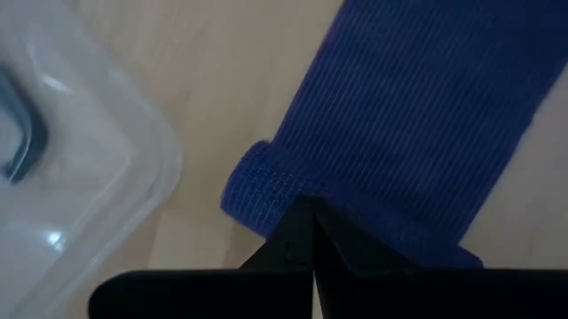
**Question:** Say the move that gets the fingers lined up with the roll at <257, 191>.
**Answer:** 2.1 centimeters left; 0.5 centimeters up

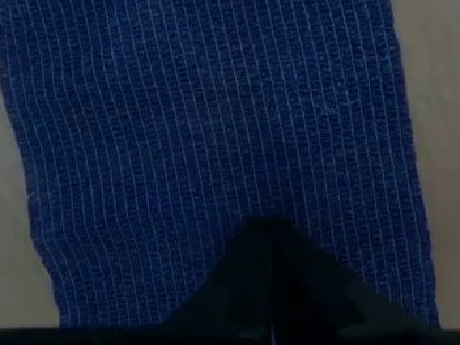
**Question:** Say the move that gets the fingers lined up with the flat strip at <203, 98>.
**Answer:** 1.8 centimeters left; 3.4 centimeters up

